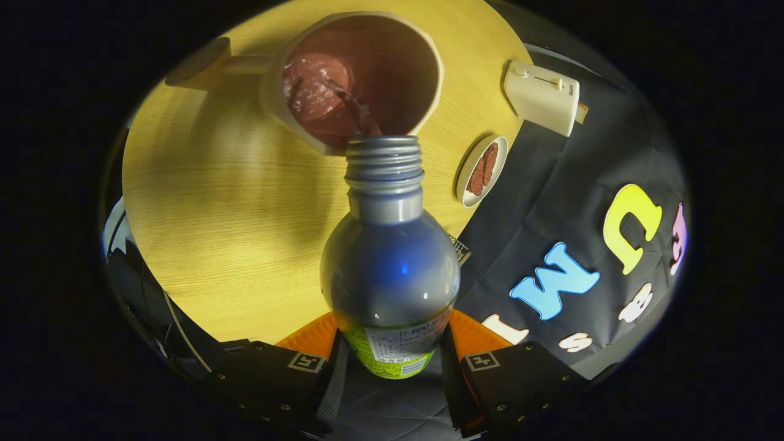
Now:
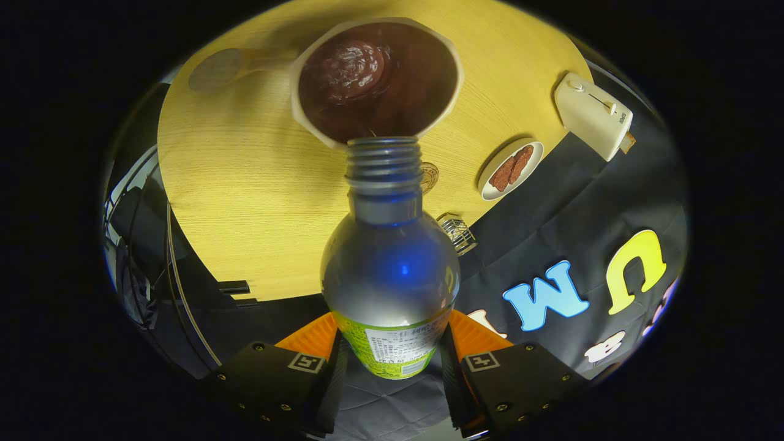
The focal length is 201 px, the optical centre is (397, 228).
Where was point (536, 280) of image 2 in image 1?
[538, 270]
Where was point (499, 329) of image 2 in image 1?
[518, 327]
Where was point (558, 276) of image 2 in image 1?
[558, 259]
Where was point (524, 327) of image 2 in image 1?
[543, 317]
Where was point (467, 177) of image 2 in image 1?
[445, 188]
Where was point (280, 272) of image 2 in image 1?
[280, 327]
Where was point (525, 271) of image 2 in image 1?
[523, 265]
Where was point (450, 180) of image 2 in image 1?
[430, 195]
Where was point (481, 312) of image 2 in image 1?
[494, 317]
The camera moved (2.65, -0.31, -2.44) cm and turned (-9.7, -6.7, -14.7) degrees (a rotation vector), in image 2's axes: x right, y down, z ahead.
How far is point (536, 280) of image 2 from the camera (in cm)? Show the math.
Match in image 1: (538, 270)
Lens distortion: too large to triangulate
Estimated depth ≈ 62.8 cm
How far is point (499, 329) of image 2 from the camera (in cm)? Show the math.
Match in image 1: (518, 327)
Lens distortion: too large to triangulate
Estimated depth ≈ 75.3 cm
